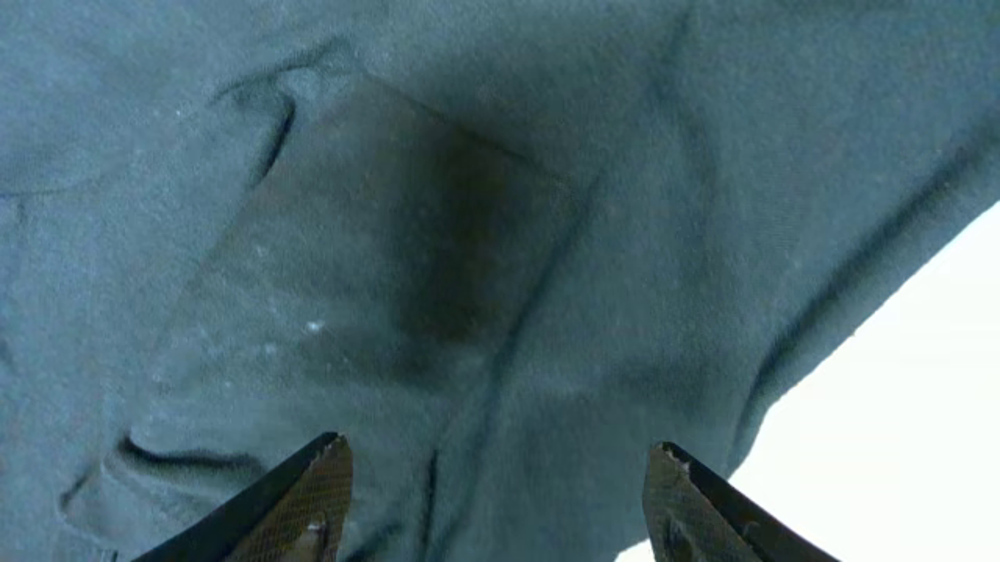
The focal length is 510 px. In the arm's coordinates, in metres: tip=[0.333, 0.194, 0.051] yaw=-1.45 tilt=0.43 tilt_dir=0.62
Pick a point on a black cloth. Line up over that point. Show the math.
Black cloth: pixel (480, 233)
Going straight down, the gripper lands at: (530, 400)
Gap right in the picture: about -0.013 m
Gap up in the picture: about 0.043 m
Picture right, in the arm's axes = (cos(yaw), sin(yaw)) = (cos(-1.45), sin(-1.45)) = (0.121, -0.993)
Picture up, in the arm's axes = (-sin(yaw), cos(yaw)) = (0.993, 0.121)
Move = gap right * picture right + gap up * picture up = -0.013 * (0.121, -0.993) + 0.043 * (0.993, 0.121) = (0.041, 0.018) m
Target = tip + move = (0.333, 0.194) + (0.041, 0.018) = (0.374, 0.212) m
Distance to move = sqrt(0.041^2 + 0.018^2) = 0.045 m
Lined up before the move (within 0.02 m)? 0.045 >= 0.02, so no
